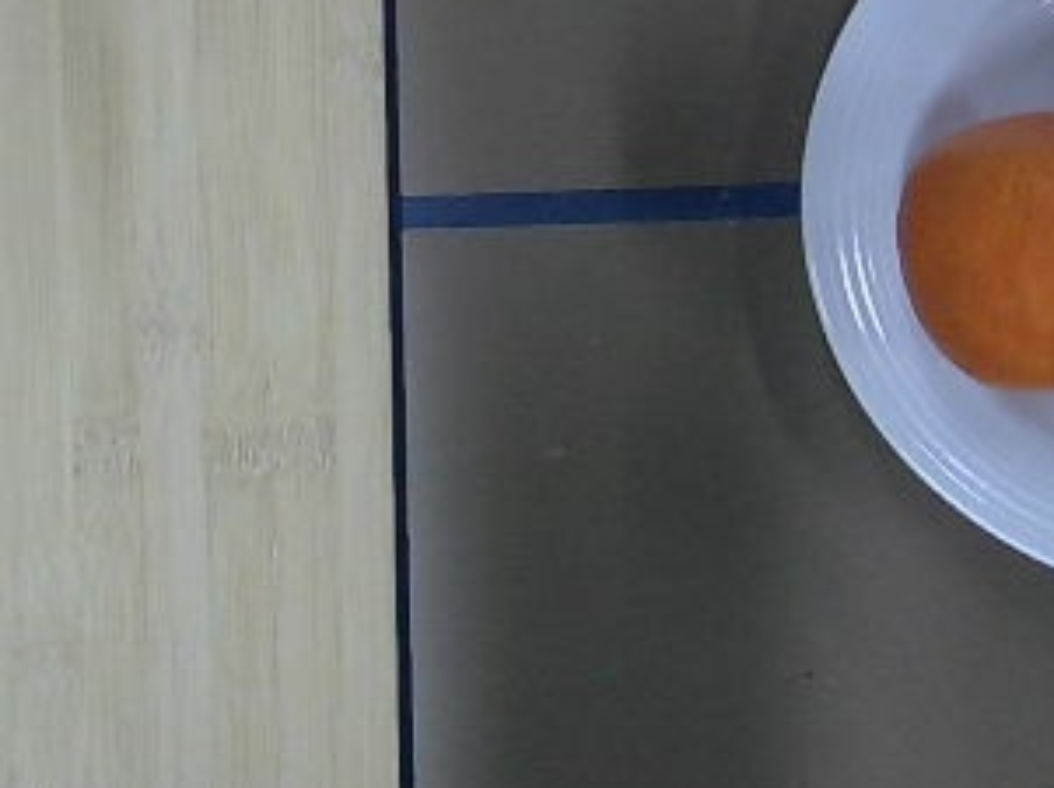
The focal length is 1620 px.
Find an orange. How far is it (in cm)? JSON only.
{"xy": [1041, 222], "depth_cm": 44.4}
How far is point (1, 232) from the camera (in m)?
0.464
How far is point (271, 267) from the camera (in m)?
0.467
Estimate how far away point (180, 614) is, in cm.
48.0
